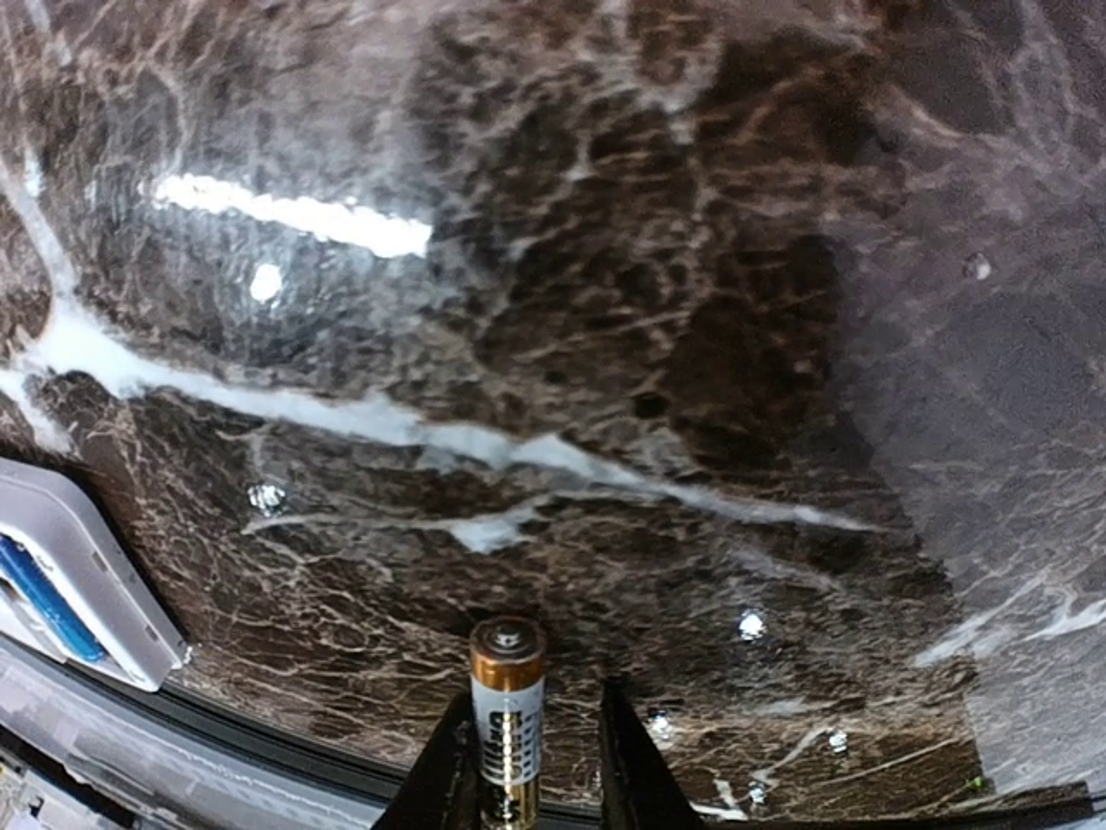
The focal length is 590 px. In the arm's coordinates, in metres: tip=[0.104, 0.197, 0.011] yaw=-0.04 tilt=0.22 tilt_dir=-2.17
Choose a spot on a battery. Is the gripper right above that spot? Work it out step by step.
Battery: at (508, 644)
Where the gripper would land: (538, 716)
Offset right in the picture ≈ -0.003 m
Offset up in the picture ≈ 0.027 m
Picture right, in the arm's axes = (cos(yaw), sin(yaw)) = (cos(-0.04), sin(-0.04)) = (0.999, -0.040)
Picture up, in the arm's axes = (-sin(yaw), cos(yaw)) = (0.040, 0.999)
Move = offset right × picture right + offset up × picture up = -0.003 × (0.999, -0.040) + 0.027 × (0.040, 0.999) = (-0.002, 0.027) m
New position = tip + move = (0.104, 0.197) + (-0.002, 0.027) = (0.102, 0.224) m
Distance to move = √((-0.002)² + 0.027²) = 0.027 m
Lined up (within 0.02 m)? 0.027 ≥ 0.02, so no
